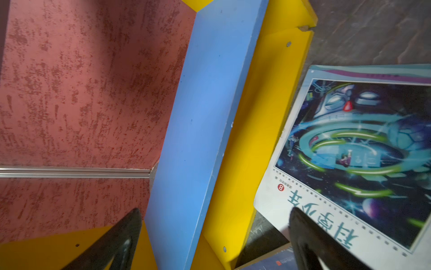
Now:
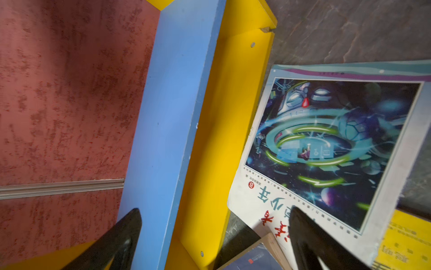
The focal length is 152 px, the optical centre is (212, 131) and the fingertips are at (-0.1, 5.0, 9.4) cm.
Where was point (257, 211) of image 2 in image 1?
[286, 214]
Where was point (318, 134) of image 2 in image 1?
[362, 141]
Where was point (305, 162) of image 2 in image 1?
[344, 169]
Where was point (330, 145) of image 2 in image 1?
[376, 153]
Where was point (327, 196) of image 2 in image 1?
[370, 208]
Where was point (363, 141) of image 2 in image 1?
[419, 151]
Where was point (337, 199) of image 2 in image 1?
[382, 212]
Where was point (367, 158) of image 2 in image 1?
[423, 171]
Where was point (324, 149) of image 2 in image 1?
[369, 157]
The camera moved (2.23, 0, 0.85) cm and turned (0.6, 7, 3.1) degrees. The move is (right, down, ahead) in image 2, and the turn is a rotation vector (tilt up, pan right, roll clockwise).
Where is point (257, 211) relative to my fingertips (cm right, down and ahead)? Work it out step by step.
In image 1: (286, 214)
Lens distortion: small
With the camera's turn undone = (286, 214) rotated by (-0.6, -7, -3.1) degrees = (269, 208)
Shift in x = 269 - 257 = 12 px
Pixels from centre = 269 - 212 = 57 px
Depth = (focal length * move right - pixels from centre * move ahead) / shift = (152 * 2.23 - 57 * 0.85) / 12 = (338.96 - 48.45) / 12 = 290.51 / 12 = 24.2 cm
Right of the camera ~ 7.1 cm
Down from the camera ~ 11.9 cm
Offset = (right, down, depth) - fingertips = (7.1, 11.9, 24.2) - (-0.1, 5.0, 9.4) = (7.2, 6.9, 14.8) cm
Between the fingers? no
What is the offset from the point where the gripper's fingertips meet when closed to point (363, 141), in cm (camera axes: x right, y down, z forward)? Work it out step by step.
In image 1: (419, 151)
Lens distortion: small
With the camera's turn undone = (419, 151) rotated by (-0.6, -7, -3.1) degrees = (374, 141)
Shift in x = 374 - 363 = 11 px
Pixels from centre = 374 - 212 = 162 px
Depth = (focal length * move right - pixels from centre * move ahead) / shift = (152 * 2.23 - 162 * 0.85) / 11 = (338.96 - 137.7) / 11 = 201.26 / 11 = 18.3 cm
Right of the camera = (x - centre x) * depth / focal length = (363 - 212) * 18.3 / 152 = 18.2 cm
Down from the camera = (y - centre y) * depth / focal length = (141 - 131) * 18.3 / 152 = 1.2 cm
Offset = (right, down, depth) - fingertips = (18.2, 1.2, 18.3) - (-0.1, 5.0, 9.4) = (18.3, -3.8, 8.9) cm
Between the fingers? no
